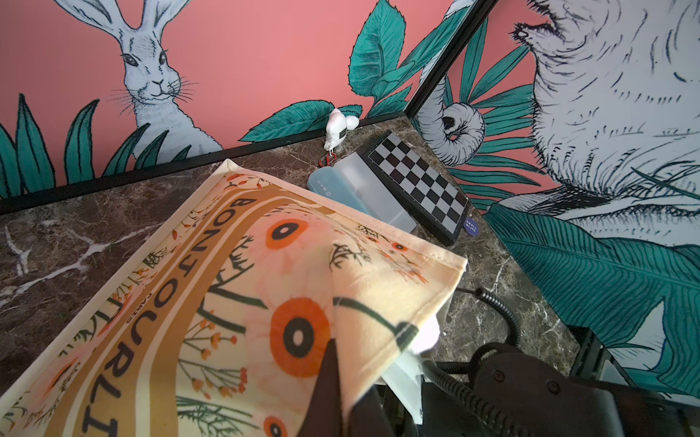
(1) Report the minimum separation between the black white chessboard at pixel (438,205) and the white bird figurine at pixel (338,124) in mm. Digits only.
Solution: 47
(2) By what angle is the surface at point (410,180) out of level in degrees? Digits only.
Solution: 1
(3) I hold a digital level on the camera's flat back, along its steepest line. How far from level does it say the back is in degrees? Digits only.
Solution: 36
